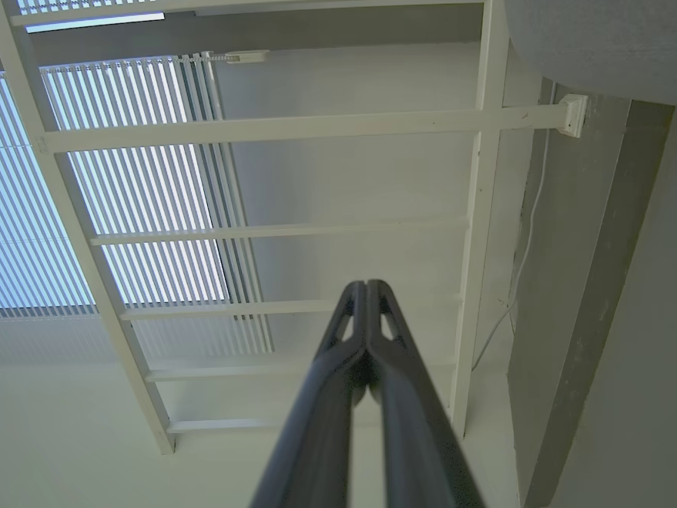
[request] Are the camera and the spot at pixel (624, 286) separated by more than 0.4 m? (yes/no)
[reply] yes
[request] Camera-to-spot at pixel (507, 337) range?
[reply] 1.097 m
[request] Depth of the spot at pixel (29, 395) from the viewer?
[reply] 1.250 m
